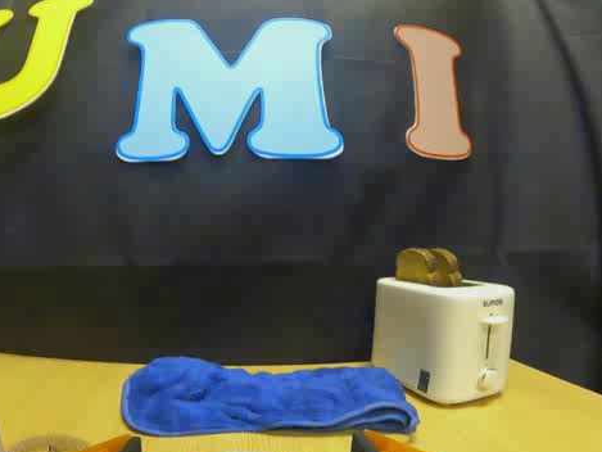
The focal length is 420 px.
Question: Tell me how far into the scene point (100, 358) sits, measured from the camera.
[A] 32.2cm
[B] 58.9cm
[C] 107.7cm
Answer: B

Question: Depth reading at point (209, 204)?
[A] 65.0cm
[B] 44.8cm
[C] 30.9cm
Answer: A

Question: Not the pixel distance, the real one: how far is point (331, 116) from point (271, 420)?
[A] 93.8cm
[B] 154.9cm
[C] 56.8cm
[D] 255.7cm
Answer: C

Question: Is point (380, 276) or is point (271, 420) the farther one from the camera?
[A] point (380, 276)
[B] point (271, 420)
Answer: A

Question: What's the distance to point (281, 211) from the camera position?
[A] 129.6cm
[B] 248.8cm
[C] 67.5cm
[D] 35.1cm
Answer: C

